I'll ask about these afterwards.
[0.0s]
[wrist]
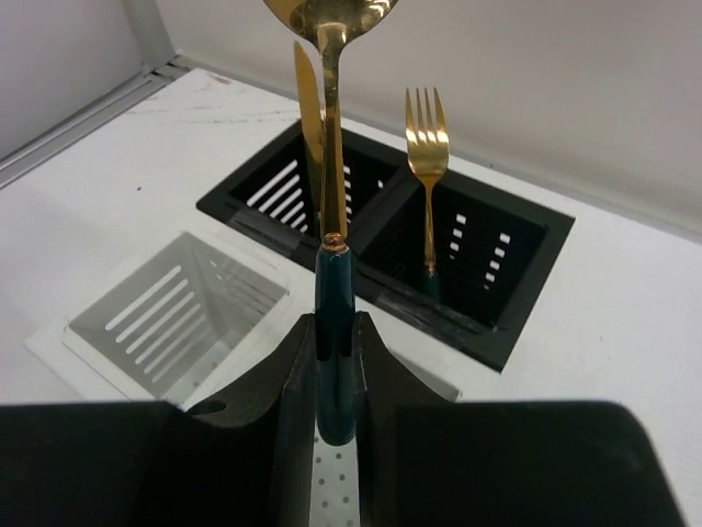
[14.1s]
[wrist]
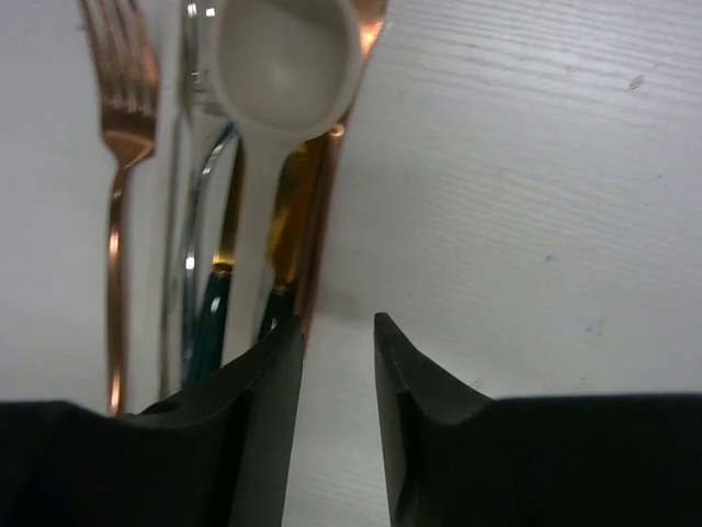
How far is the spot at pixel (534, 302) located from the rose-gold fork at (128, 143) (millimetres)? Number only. 171
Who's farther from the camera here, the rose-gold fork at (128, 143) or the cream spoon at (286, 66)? rose-gold fork
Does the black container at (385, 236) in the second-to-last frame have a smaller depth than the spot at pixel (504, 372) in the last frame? Nope
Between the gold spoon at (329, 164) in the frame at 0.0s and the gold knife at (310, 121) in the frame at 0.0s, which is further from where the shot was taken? gold knife
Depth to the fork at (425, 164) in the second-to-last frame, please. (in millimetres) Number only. 248
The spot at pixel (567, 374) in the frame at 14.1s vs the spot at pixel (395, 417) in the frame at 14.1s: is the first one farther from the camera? Yep
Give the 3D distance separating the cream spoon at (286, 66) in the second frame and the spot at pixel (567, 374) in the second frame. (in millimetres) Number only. 159
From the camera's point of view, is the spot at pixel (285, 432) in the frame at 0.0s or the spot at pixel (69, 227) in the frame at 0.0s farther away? spot at pixel (69, 227) in the frame at 0.0s
